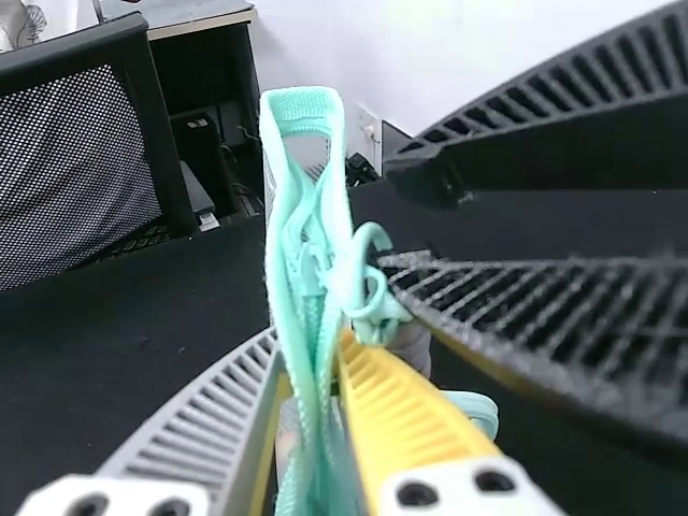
Which is farther away in this picture, point <49, 237> or point <612, 490>? Reply in plain English.
Probably point <49, 237>.
Is point <92, 58> at a shallower depth than point <642, 135>?
no
Report the point-to-point distance between point <92, 58> and point <642, 135>. (in m) Reply in plain English.
Around 0.594m.
What's the z-distance of point <668, 88> from the camera, in m? Reply in plain English.
Maybe 0.077m.
